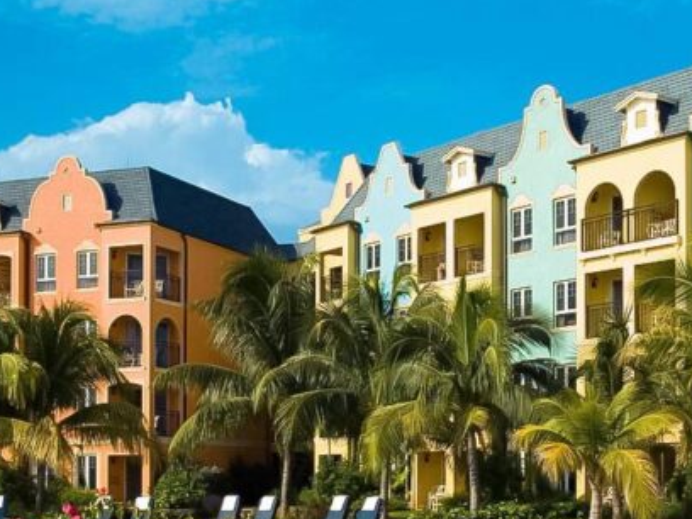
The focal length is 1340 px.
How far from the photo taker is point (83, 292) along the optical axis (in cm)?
4780

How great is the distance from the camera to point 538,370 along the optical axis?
105 ft

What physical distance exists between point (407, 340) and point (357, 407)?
2.69 meters

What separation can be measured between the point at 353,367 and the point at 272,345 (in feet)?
11.8

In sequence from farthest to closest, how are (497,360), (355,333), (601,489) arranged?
1. (355,333)
2. (497,360)
3. (601,489)

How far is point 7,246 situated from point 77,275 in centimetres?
301

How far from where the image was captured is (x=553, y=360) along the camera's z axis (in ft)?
121

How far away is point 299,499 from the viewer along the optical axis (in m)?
36.6

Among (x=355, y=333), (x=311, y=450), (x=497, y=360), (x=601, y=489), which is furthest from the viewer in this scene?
(x=311, y=450)

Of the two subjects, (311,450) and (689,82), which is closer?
(689,82)

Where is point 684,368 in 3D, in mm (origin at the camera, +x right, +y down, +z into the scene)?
(6849, 2218, 26810)

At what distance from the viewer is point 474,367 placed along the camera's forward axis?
2953 centimetres

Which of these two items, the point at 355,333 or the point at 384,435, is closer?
the point at 384,435

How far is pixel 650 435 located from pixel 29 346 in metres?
18.7

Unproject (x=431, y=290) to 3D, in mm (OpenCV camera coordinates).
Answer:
(2288, 845, 35534)

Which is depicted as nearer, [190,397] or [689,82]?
[689,82]

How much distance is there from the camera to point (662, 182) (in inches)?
1447

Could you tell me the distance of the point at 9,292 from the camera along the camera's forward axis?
160 feet

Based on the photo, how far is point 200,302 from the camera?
142ft

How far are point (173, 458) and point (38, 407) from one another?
5427 mm

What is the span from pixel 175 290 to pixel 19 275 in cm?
579

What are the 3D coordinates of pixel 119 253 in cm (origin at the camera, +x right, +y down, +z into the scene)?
(-800, -19, 4755)

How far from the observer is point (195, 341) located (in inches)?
1917
